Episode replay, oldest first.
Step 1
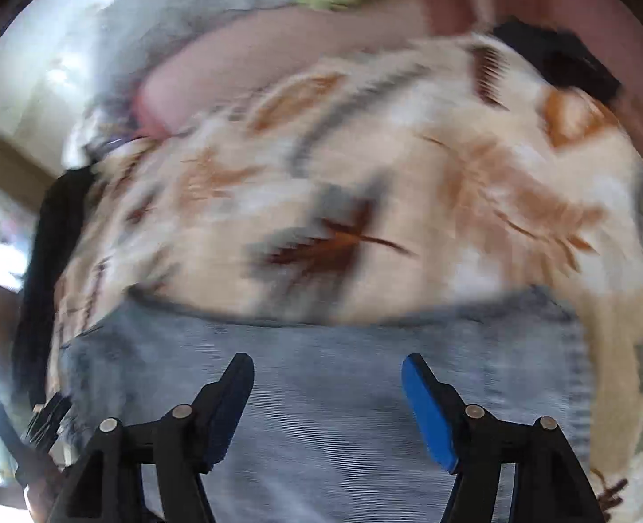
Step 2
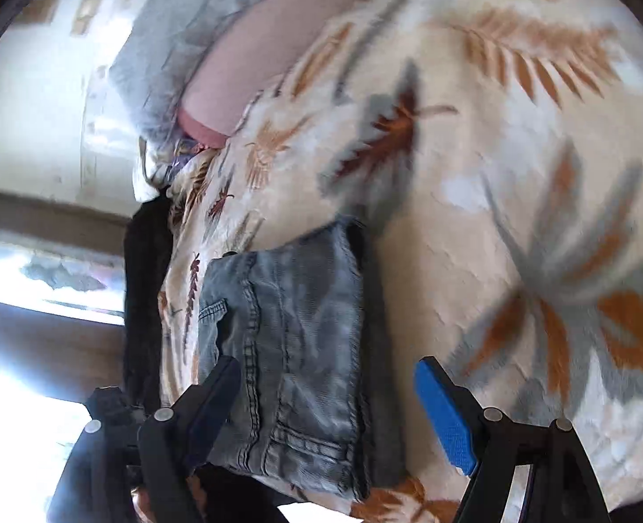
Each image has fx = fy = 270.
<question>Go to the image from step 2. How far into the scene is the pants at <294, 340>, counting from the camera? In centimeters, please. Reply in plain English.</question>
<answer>Depth: 17 cm.</answer>
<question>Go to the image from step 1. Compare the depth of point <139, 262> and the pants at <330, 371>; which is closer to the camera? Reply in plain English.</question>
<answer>The pants at <330, 371> sits closer.</answer>
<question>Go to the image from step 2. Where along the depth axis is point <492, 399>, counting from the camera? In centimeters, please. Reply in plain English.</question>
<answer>I'd estimate 10 cm.</answer>
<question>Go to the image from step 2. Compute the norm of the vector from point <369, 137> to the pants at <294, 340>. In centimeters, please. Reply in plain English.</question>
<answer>About 17 cm.</answer>
